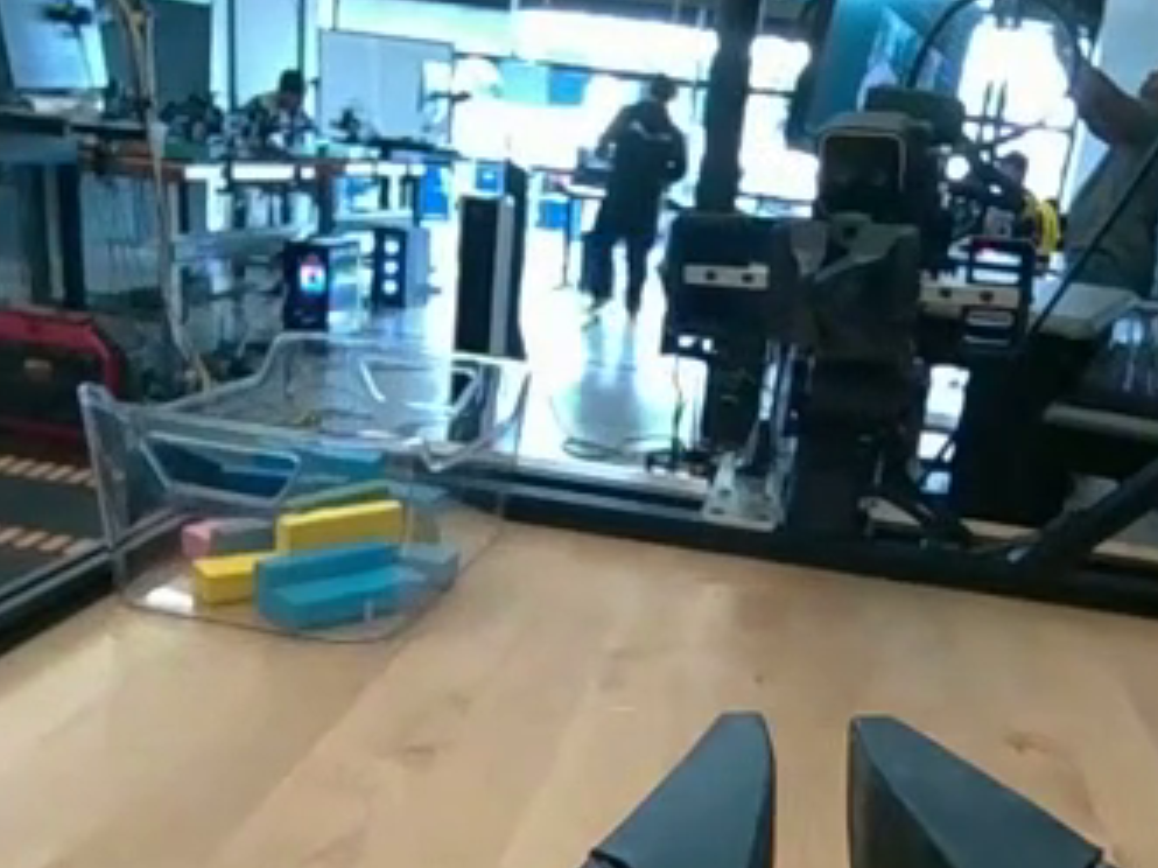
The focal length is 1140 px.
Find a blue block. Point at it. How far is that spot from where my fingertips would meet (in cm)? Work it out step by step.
Where the fingertips would meet: pixel (806, 789), depth ≈ 11.0 cm
Blue block: pixel (337, 600), depth ≈ 56.9 cm
Ahead = object depth − fingertip depth = 56.9 − 11.0 = 45.9 cm
Right of the fingertips ≈ -19.3 cm
Down from the fingertips ≈ -1.4 cm
Total distance = √(ahead² + right² + down²) = √(45.9² + (-19.3)² + (-1.4)²) = 49.8 cm
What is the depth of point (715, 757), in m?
0.096
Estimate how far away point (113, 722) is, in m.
0.457
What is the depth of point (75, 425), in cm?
358.2
